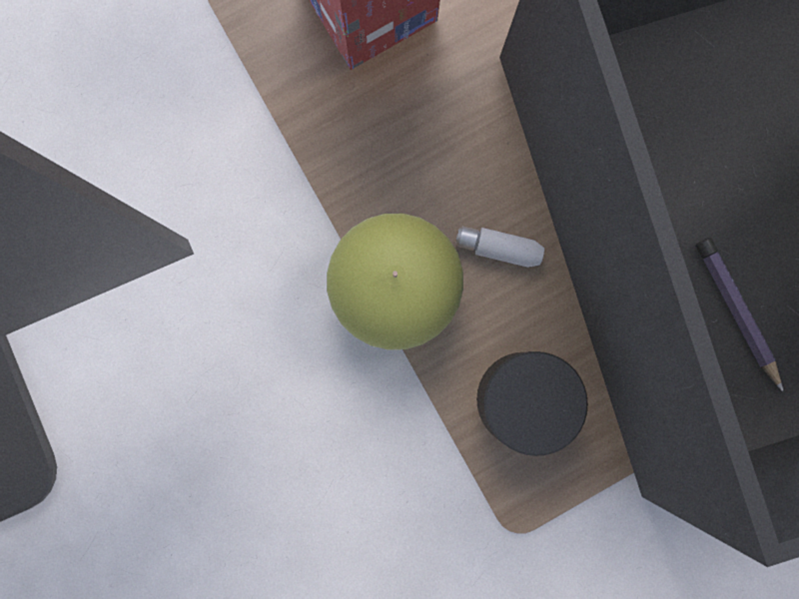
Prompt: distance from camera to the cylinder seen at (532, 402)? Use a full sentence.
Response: Seen from the camera, the cylinder seen at (532, 402) lies at a depth of 46.3 centimeters.

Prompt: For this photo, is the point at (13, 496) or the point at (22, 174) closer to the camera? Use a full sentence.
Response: Depth-wise, of the point at (13, 496) and the point at (22, 174), the nearer is the point at (22, 174).

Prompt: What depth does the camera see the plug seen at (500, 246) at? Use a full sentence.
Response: In camera coordinates, the plug seen at (500, 246) has a depth of 49.7 centimeters.

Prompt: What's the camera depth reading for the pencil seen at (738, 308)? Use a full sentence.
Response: The camera depth at the pencil seen at (738, 308) is 50.0 centimeters.

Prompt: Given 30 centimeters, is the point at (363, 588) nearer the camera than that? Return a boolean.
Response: False

